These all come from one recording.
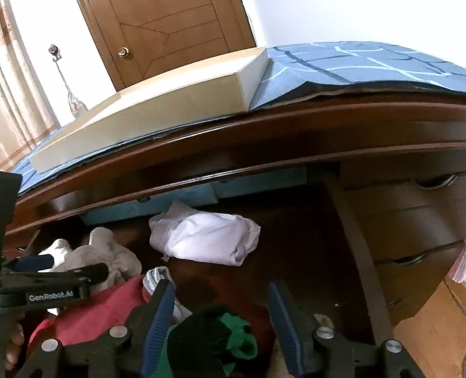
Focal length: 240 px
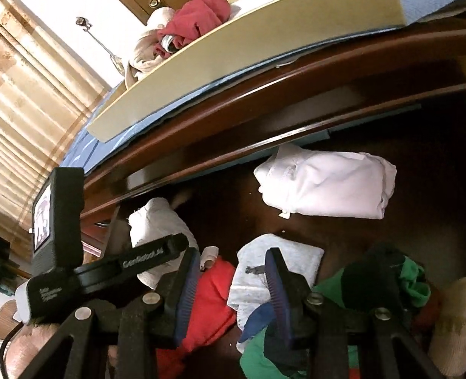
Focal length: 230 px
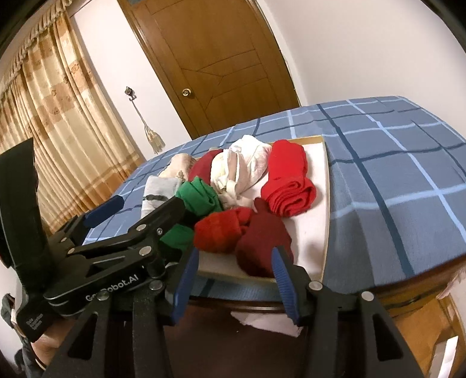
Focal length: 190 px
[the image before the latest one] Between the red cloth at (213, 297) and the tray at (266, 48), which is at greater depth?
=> The red cloth is further.
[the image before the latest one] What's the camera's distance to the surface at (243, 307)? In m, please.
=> Around 0.183 meters.
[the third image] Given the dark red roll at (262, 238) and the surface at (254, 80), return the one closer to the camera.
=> Pretty sure it's the dark red roll at (262, 238).
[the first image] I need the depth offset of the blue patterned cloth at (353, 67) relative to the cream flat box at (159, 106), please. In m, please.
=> 0.042 meters.
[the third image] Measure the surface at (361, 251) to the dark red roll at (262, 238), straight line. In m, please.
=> I'd say 0.100 meters.
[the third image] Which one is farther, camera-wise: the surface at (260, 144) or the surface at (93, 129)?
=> The surface at (93, 129) sits farther back.
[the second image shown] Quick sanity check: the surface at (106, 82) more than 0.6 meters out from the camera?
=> yes
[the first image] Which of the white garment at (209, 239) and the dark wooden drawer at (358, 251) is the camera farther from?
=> I'd go with the white garment.
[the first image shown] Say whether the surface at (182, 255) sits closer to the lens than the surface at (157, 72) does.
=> yes
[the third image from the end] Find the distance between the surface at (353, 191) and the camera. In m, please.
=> About 0.247 meters from the camera.
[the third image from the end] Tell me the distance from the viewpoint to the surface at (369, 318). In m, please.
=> It's about 0.104 meters away.
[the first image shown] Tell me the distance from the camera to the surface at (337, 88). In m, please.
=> Estimated at 0.164 meters.
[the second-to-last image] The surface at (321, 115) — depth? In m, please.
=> The surface at (321, 115) sits about 0.132 meters away.
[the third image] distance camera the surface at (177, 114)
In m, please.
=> The surface at (177, 114) sits about 1.273 meters away.
